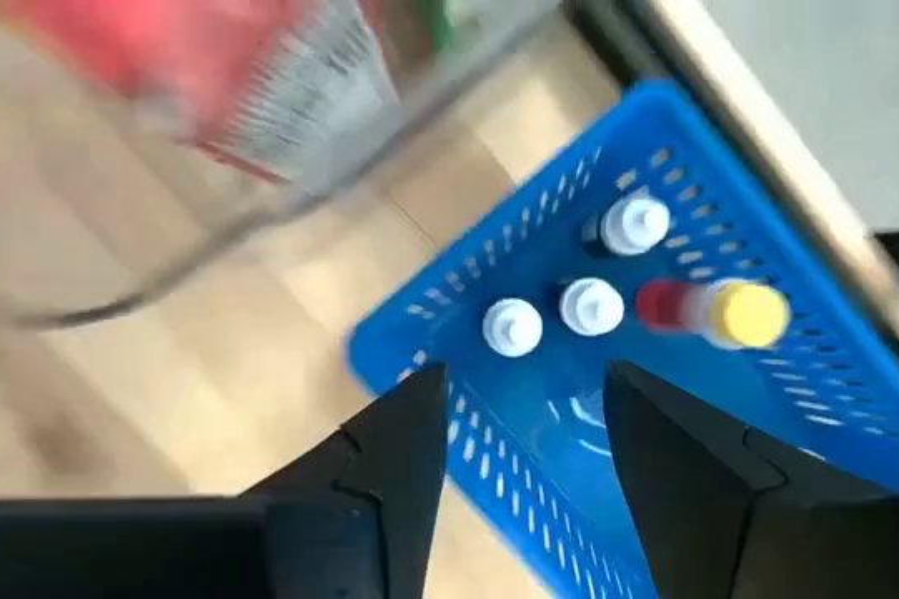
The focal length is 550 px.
Query: the blue bin seen at (506, 415) less than 5 centimetres from the end effector fingertips
Result: no
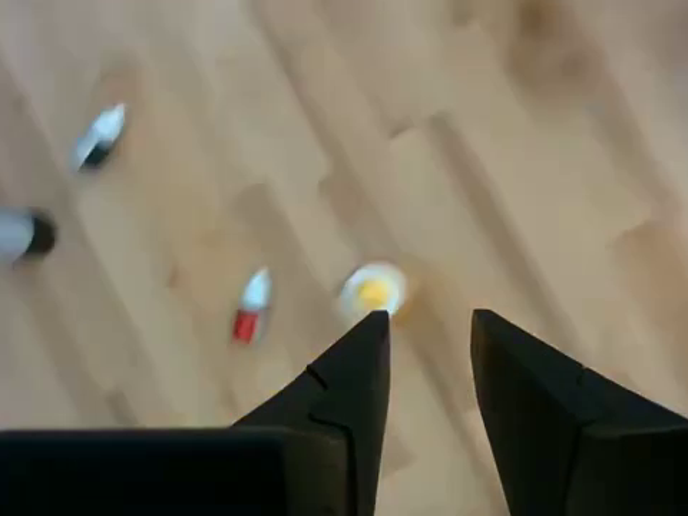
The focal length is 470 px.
Query: the red-capped bottle seen at (250, 304) less than 54 centimetres from the end effector fingertips
Result: yes
